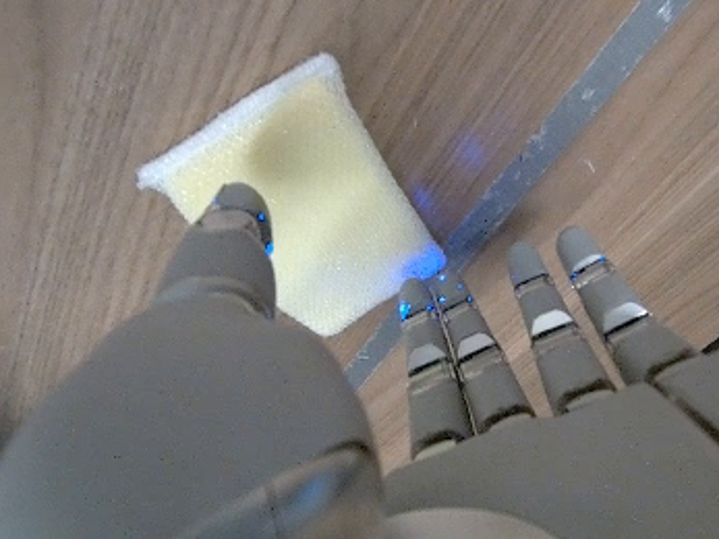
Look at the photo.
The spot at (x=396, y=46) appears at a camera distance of 17.3cm.
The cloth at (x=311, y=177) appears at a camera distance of 18.6cm.
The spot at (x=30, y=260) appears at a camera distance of 20.8cm.
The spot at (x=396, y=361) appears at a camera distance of 28.3cm.
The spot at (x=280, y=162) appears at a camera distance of 18.2cm.
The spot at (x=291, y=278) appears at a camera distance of 21.1cm.
